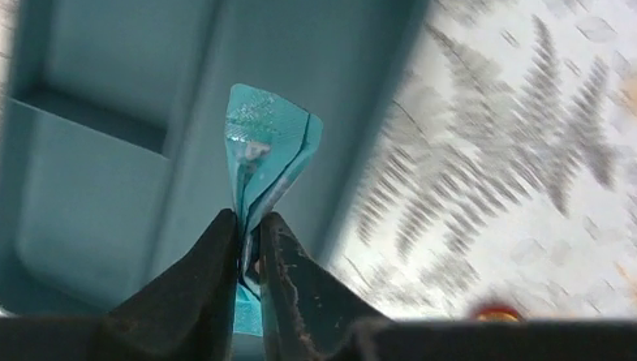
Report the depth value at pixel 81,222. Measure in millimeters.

Roughly 270 mm from the viewpoint.

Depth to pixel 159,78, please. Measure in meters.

Around 0.24 m.

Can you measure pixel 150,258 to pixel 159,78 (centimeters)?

It's about 9 cm.

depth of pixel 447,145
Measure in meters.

I'd estimate 0.24 m.

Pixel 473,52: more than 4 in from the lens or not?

yes

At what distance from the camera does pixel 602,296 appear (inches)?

I'd estimate 10 in.

